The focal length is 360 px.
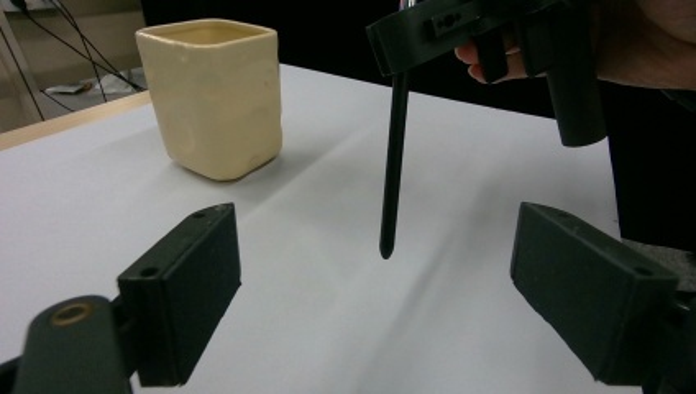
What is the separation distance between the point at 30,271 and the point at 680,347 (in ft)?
0.952

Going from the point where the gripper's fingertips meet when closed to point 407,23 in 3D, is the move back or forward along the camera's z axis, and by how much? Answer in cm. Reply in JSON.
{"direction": "forward", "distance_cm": 3.1}

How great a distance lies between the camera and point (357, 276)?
0.225 meters

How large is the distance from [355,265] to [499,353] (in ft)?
0.316

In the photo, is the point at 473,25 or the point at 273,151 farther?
the point at 273,151

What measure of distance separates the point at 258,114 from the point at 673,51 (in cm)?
26.4

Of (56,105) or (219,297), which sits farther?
(56,105)

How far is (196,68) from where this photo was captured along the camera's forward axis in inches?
9.42

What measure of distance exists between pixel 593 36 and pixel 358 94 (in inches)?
12.52

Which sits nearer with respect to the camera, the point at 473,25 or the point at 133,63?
the point at 473,25

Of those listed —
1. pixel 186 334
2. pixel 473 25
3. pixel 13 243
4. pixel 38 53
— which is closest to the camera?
pixel 186 334

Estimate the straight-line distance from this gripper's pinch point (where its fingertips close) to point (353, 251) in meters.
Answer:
0.133

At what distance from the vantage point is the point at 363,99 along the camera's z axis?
1.570 feet

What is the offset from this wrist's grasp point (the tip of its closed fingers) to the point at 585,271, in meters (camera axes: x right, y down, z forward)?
(0.042, 0.009, -0.036)

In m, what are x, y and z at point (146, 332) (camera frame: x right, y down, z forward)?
(-0.037, 0.025, 0.064)

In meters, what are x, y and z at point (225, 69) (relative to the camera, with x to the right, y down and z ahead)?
(-0.085, -0.088, 0.246)

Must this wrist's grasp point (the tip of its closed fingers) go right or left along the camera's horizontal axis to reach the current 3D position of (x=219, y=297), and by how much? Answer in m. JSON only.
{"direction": "left", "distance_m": 0.041}

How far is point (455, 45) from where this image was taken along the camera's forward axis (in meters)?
0.155

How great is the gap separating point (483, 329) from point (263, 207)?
17.4cm

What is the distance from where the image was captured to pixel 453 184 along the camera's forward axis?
1.047ft

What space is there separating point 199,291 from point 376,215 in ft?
0.681

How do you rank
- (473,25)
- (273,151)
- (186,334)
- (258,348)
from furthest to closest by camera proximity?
1. (273,151)
2. (258,348)
3. (473,25)
4. (186,334)

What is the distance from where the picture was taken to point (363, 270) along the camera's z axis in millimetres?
230

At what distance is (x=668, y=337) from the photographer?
0.209 ft

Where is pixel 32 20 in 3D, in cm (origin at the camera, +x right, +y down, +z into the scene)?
(-103.0, -57.5, 115.6)

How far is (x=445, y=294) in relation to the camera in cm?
21.8

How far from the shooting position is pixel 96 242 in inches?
9.24
